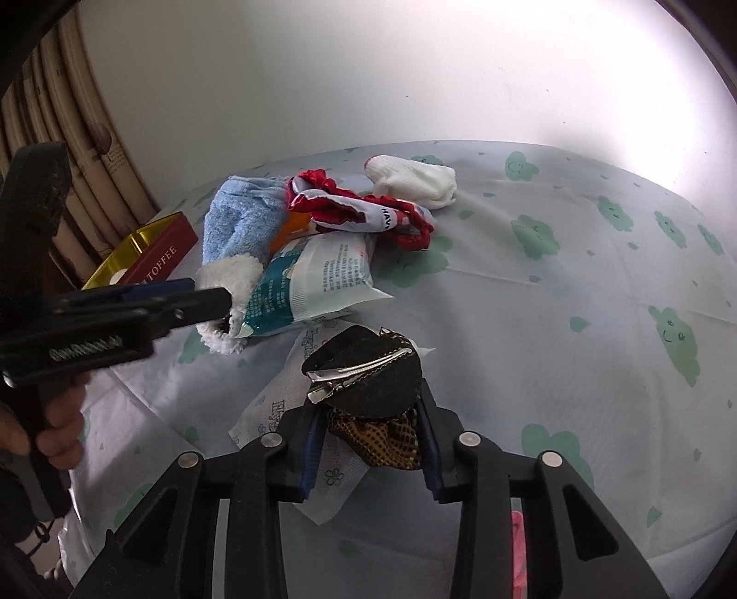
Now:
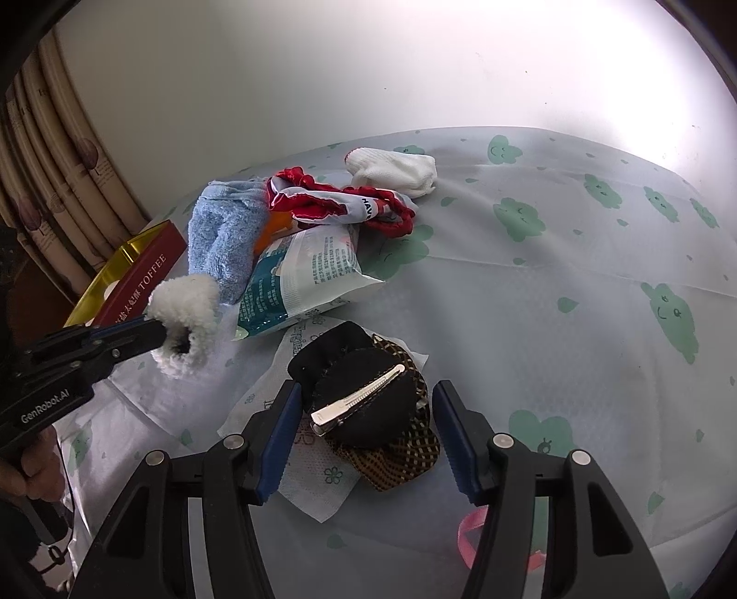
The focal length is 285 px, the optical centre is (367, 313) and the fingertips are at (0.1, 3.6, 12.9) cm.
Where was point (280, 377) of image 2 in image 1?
[293, 379]
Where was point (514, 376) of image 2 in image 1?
[527, 391]
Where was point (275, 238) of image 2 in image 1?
[291, 239]
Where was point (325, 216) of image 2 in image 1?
[343, 222]
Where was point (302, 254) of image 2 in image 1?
[315, 259]
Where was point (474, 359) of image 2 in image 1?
[488, 373]
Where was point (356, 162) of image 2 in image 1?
[377, 169]
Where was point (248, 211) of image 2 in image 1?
[267, 209]
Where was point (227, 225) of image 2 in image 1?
[245, 221]
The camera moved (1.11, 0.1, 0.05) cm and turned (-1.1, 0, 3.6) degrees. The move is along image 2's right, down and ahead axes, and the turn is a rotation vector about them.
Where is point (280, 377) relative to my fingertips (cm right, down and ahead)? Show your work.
In image 1: (293, 379)
Lens distortion: too large to triangulate
Depth by eye: about 14.8 cm
Right of the camera: about -4.8 cm
Down from the camera: about 3.5 cm
From the fingertips = (right, down, depth) - fingertips = (-4.8, 3.5, 14.8) - (0.1, 3.6, 12.9) = (-4.9, -0.1, 1.9) cm
Between the fingers? no
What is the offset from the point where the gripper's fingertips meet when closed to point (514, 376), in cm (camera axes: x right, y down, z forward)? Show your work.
In image 1: (527, 391)
Lens distortion: too large to triangulate
Depth by eye: about 12.5 cm
Right of the camera: about 7.3 cm
Down from the camera: about 3.1 cm
From the fingertips = (right, down, depth) - fingertips = (7.3, 3.1, 12.5) - (0.1, 3.6, 12.9) = (7.2, -0.5, -0.4) cm
Between the fingers? no
